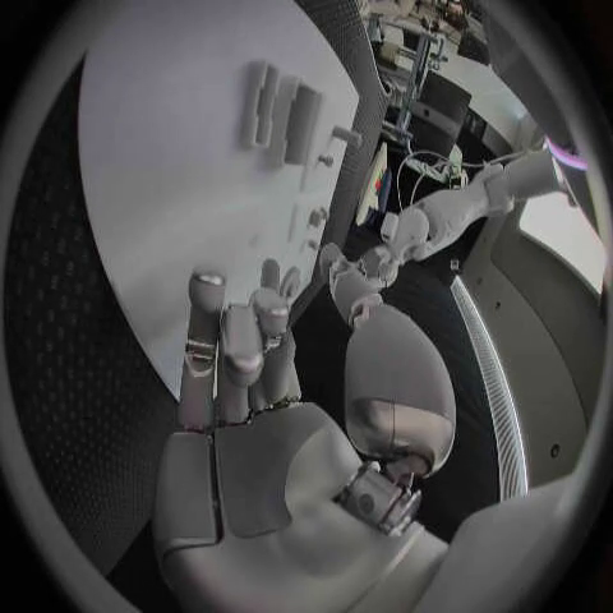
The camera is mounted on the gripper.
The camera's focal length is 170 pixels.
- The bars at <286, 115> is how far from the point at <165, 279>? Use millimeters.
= 157
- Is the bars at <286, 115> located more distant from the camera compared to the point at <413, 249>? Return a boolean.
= false
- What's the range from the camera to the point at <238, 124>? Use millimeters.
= 95
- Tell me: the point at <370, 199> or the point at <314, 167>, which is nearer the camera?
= point at <314, 167>
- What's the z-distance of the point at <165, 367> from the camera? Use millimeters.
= 130
